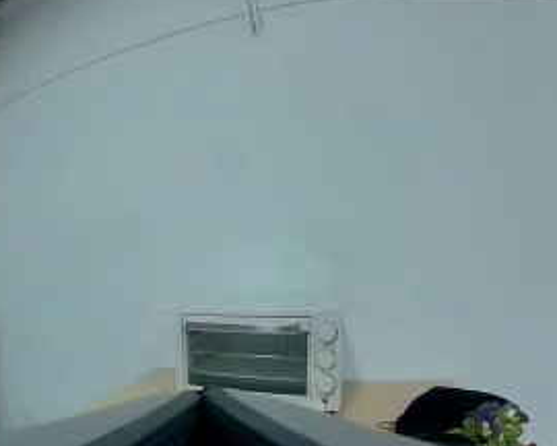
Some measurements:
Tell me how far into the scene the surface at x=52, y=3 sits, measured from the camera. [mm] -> That's 1365 millimeters.
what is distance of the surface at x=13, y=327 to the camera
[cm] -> About 112.6 centimeters.
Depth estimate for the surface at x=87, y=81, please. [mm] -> I'd say 1231 millimeters.
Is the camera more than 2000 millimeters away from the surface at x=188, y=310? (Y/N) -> N.
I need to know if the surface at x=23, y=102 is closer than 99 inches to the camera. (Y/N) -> Y.
